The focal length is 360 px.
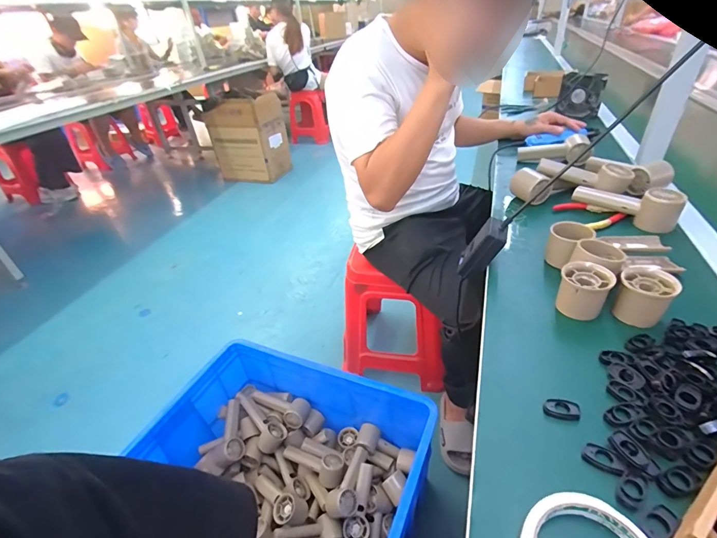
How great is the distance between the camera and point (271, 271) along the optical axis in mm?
1690

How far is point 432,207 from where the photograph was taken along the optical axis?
0.907 m

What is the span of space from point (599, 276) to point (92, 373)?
1.607 meters

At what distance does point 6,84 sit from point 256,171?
53.29 inches

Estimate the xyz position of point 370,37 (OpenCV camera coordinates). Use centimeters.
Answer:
(2.3, -44.3, 69.9)

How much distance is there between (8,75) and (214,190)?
1.160 meters

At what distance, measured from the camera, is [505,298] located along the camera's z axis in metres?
0.493

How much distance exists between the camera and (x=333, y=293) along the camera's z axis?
5.107 ft

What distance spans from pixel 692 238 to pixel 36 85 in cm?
297.6

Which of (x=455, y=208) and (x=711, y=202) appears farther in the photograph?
(x=711, y=202)

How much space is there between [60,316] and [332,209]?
1375mm

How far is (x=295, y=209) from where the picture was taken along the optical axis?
2189 millimetres

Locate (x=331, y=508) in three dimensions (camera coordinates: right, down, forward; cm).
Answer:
(-5.8, 52.1, 77.6)

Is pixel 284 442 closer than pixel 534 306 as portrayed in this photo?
No

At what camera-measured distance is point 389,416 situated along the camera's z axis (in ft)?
3.061

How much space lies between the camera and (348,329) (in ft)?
3.756

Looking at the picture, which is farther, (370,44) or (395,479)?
(395,479)

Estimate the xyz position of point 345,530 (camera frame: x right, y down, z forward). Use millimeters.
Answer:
(-29, 571, 779)

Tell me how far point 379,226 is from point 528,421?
630 millimetres

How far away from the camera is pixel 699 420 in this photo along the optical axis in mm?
315

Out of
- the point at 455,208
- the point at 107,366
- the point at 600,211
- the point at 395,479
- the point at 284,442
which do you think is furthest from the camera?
the point at 107,366

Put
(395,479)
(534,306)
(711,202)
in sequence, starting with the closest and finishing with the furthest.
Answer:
(534,306) → (395,479) → (711,202)

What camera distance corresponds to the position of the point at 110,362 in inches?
54.37
